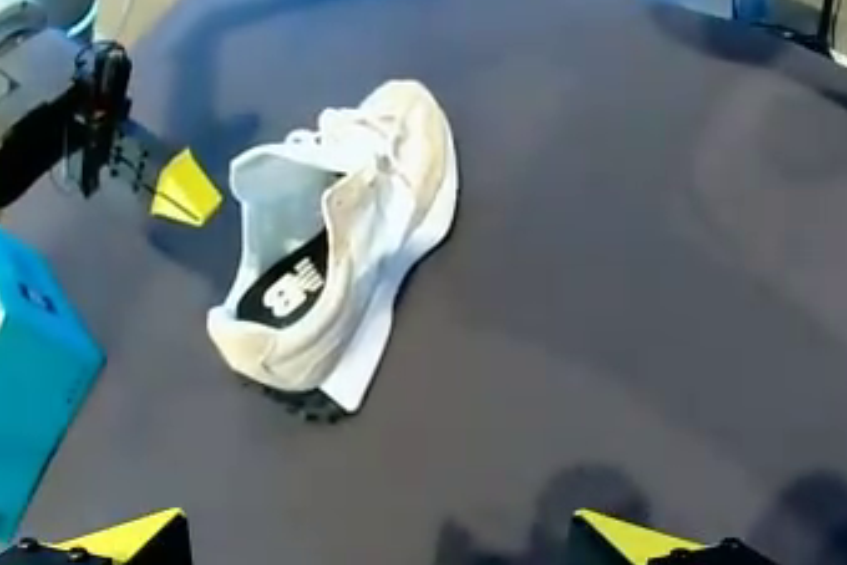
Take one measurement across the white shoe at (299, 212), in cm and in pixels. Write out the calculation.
True size ≈ 14.7 cm
Opposite edges: (230, 177), (410, 270)
Apparent size = √((410 − 230)² + (270 − 177)²) = 203 px
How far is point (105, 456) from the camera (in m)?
0.484
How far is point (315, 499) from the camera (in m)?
0.373
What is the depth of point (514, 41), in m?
0.470
